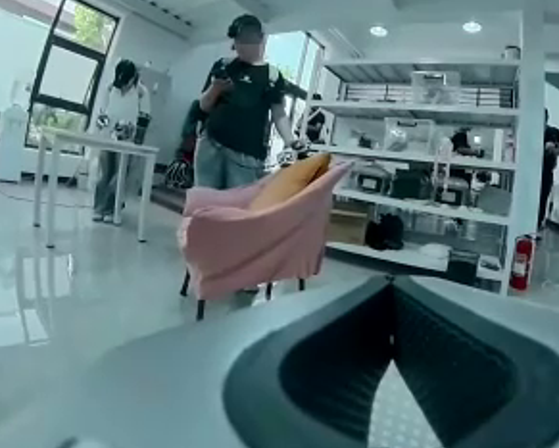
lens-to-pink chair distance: 1.2 m
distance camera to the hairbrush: No hairbrush in view
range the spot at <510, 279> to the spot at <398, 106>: 1.7 m
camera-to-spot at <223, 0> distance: 3.5 m
